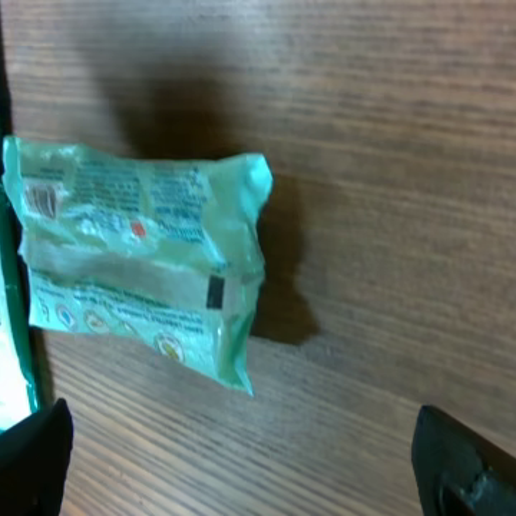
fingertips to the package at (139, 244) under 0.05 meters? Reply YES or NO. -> NO
